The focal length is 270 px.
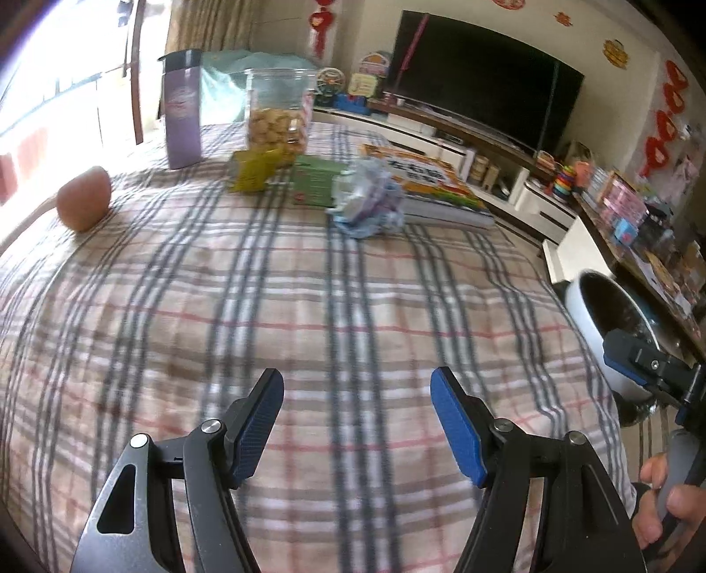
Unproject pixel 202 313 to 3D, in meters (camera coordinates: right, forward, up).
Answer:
(-0.108, 0.169, -0.007)

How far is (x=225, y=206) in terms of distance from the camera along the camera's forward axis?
26.3cm

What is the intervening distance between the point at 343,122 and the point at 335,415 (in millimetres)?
1906

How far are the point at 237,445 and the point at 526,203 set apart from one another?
1763 mm

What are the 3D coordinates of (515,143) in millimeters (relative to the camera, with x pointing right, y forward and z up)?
(1002, 1291, 1014)

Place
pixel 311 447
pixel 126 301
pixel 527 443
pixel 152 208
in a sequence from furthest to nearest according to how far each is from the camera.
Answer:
pixel 152 208, pixel 126 301, pixel 311 447, pixel 527 443

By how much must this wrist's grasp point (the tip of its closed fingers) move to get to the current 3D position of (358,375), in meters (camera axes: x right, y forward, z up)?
(0.001, 0.034, -0.010)

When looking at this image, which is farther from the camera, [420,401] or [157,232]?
[157,232]

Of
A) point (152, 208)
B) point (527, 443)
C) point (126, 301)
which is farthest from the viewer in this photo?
point (152, 208)

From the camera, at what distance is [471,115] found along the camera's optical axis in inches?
51.01

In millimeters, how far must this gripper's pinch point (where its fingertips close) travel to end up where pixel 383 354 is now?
49

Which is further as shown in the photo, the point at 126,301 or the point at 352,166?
the point at 352,166

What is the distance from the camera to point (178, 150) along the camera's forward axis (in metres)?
0.30

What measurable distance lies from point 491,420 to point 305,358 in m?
0.12

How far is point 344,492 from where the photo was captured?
119 mm

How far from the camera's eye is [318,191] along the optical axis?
0.886ft

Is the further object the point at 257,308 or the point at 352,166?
the point at 352,166

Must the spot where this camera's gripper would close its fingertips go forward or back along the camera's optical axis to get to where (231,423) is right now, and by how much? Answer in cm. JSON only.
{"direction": "back", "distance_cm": 5.9}

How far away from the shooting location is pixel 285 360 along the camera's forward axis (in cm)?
16.2

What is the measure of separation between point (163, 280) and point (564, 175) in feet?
6.01

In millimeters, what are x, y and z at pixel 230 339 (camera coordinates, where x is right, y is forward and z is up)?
(-82, 162, -24)

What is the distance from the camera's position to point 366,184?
8.80 inches

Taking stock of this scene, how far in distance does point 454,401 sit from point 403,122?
1808 millimetres

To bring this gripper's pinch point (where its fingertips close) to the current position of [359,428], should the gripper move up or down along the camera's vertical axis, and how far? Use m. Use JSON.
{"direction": "down", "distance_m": 0.037}

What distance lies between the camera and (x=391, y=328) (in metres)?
0.19

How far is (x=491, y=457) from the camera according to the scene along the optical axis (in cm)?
6.2

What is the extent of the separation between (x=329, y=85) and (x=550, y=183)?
5.305 feet
